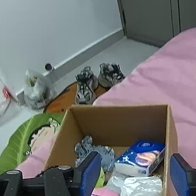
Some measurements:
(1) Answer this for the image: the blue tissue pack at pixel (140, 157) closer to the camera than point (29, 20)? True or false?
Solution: True.
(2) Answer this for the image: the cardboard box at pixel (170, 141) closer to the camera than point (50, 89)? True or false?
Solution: True.
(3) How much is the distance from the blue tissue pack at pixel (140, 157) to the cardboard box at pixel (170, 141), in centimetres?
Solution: Estimated: 5 centimetres.
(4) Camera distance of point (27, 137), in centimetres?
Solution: It's about 116 centimetres away.
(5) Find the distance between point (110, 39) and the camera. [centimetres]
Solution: 168 centimetres.
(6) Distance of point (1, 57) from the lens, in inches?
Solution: 50 inches, roughly.
